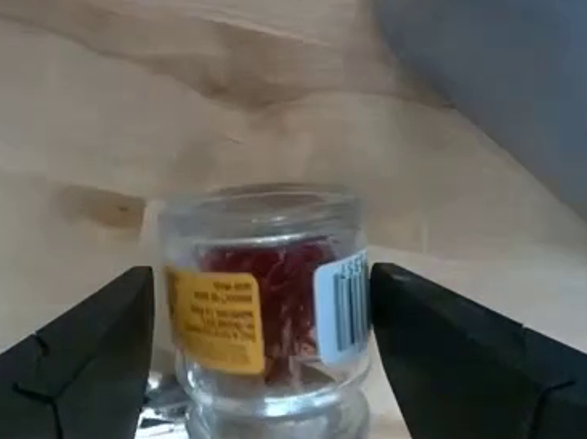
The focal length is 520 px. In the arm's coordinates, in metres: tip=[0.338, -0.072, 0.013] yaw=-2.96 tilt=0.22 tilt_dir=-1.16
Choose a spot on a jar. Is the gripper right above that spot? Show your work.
Jar: at (263, 242)
Where the gripper would land: (274, 293)
Error right in the image ≈ -0.003 m
Error up in the image ≈ 0.015 m
Image right, in the arm's axes = (cos(yaw), sin(yaw)) = (cos(-2.96), sin(-2.96)) = (-0.984, -0.181)
Image up, in the arm's axes = (-sin(yaw), cos(yaw)) = (0.181, -0.984)
Move = error right × image right + error up × image up = -0.003 × (-0.984, -0.181) + 0.015 × (0.181, -0.984) = (0.006, -0.014) m
Goal = tip + move = (0.338, -0.072) + (0.006, -0.014) = (0.344, -0.086) m
Length of the move = √(0.006² + (-0.014)²) = 0.015 m
Lined up (within 0.02 m)? 0.015 < 0.02, so yes
